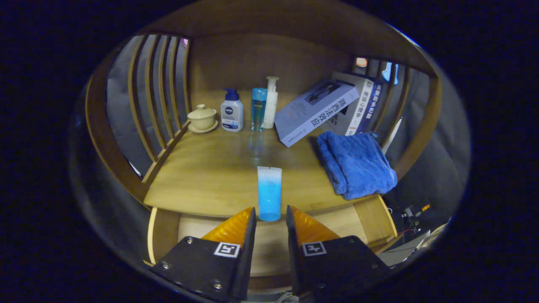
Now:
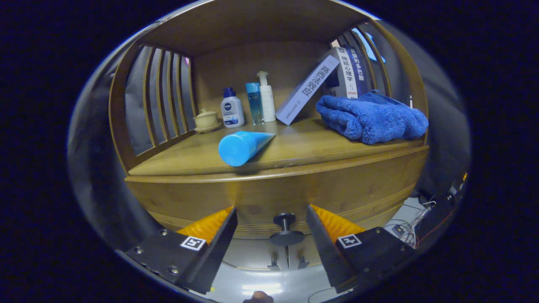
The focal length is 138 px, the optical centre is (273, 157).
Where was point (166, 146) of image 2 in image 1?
[164, 157]
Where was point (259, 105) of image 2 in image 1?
[262, 113]
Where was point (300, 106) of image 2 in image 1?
[304, 133]
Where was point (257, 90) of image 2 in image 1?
[263, 98]
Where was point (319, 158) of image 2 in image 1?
[314, 210]
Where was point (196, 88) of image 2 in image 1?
[191, 73]
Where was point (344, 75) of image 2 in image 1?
[356, 110]
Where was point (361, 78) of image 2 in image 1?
[368, 116]
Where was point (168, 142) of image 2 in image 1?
[166, 152]
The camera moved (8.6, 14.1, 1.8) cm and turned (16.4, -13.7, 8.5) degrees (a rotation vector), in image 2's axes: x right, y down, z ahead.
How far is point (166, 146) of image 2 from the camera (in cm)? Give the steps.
In image 1: (164, 157)
Lens distortion: too large to triangulate
Depth ≈ 26.3 cm
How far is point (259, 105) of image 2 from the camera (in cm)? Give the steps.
In image 1: (262, 113)
Lens distortion: too large to triangulate
Depth ≈ 36.8 cm
